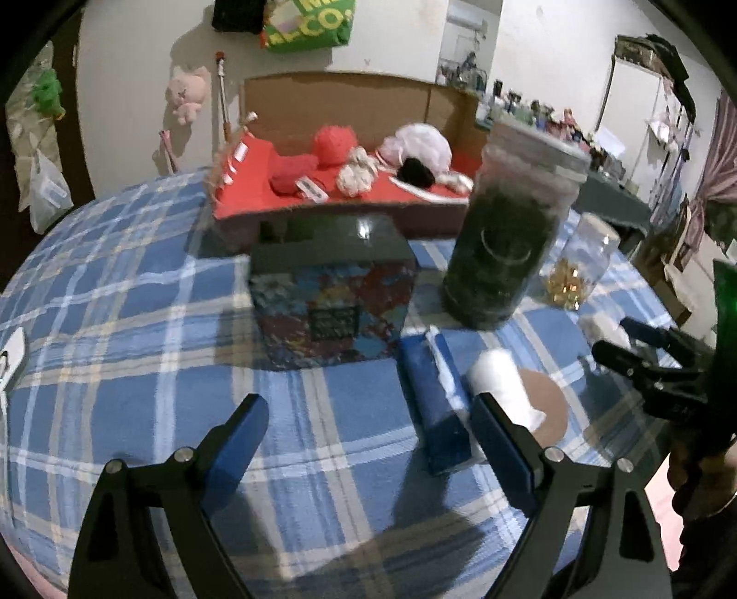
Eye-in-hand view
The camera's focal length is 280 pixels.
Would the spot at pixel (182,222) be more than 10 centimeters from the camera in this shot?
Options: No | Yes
Yes
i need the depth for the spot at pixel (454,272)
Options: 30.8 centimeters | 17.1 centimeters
17.1 centimeters
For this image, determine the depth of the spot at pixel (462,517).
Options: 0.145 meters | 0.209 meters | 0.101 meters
0.101 meters
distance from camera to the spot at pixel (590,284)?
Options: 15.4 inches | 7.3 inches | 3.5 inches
7.3 inches
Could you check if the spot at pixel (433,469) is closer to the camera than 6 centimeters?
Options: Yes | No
No
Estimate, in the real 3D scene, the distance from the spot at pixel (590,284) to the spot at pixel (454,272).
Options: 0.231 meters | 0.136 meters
0.136 meters
